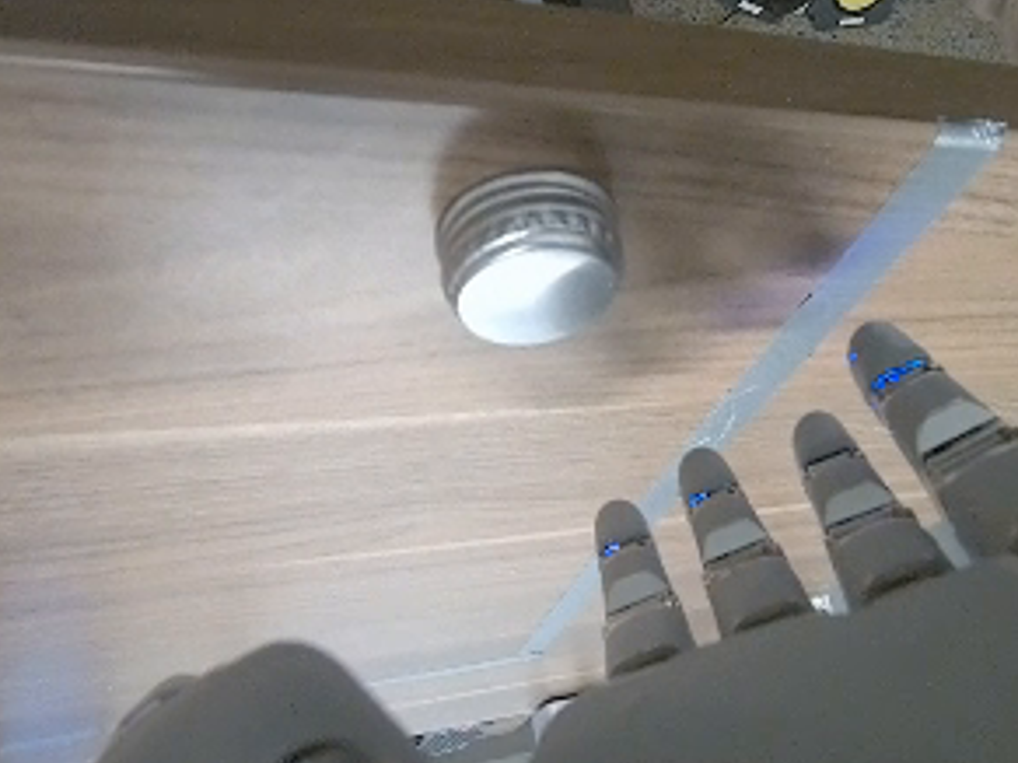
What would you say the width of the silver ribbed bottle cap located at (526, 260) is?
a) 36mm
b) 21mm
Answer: a
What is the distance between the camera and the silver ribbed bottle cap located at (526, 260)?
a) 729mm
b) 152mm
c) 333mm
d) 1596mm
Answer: b
